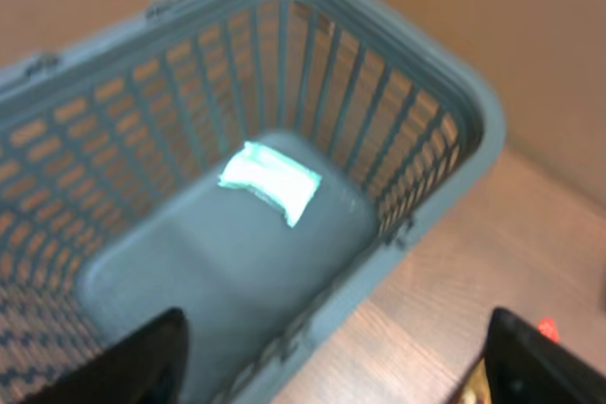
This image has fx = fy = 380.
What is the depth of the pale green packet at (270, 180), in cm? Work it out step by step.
True size ≈ 12.6 cm
Endpoints: (231, 158), (308, 202)
Size in pixels = √((308 - 231)² + (202 - 158)²) = 89 px
Distance = focal length · true size / size in pixels = 380 · 12.6 / 89 = 53.8 cm
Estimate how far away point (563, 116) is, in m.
0.572
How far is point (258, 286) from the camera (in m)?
0.478
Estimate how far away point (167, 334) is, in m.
0.085
